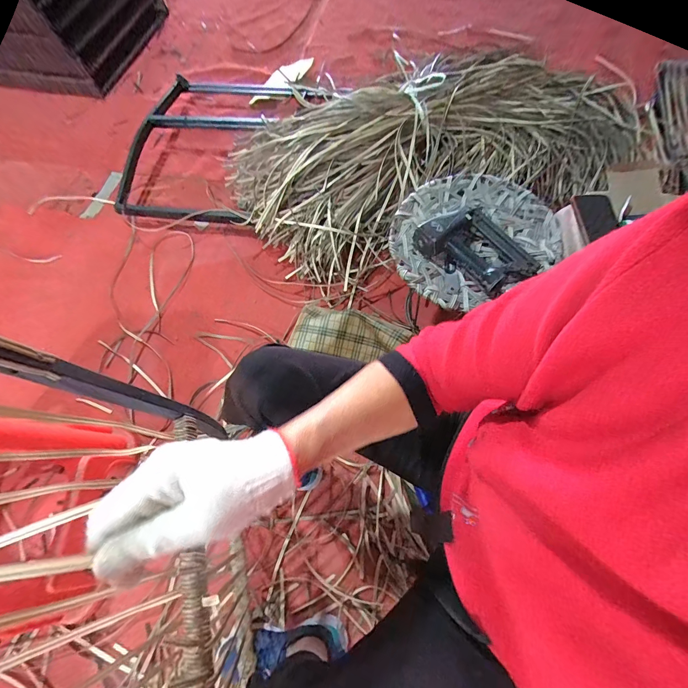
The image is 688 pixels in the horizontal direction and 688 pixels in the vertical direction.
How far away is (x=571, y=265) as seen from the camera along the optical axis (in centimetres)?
21.0

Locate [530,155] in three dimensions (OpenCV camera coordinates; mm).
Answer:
(540, -544, 996)

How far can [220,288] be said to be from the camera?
107.5 centimetres

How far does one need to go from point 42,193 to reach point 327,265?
1.13 metres

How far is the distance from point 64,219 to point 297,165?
899mm

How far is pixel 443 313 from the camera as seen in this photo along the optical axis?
0.71 metres

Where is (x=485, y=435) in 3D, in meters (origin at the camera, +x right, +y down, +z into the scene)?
(0.119, 0.077, 0.290)

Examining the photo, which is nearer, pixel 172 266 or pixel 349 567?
pixel 349 567

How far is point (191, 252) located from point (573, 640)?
1.22m

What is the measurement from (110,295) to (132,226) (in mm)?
253

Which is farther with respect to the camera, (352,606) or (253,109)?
(253,109)

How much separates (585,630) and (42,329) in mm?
1367

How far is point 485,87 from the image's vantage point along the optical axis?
3.394ft

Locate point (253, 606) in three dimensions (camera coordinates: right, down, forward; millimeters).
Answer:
(-195, 563, 739)

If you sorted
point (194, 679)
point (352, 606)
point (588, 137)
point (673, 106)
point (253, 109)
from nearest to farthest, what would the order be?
point (194, 679)
point (352, 606)
point (588, 137)
point (673, 106)
point (253, 109)

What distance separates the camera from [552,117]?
39.53 inches

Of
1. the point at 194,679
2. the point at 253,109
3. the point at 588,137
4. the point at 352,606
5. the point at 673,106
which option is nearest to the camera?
the point at 194,679

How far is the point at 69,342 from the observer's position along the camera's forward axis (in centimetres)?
102.3

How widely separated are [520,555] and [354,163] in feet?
3.25

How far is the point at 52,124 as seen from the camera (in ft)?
4.76

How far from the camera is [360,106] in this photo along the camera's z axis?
1.01 metres

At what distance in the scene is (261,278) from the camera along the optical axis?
42.21 inches

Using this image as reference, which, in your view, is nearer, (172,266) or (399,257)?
(399,257)
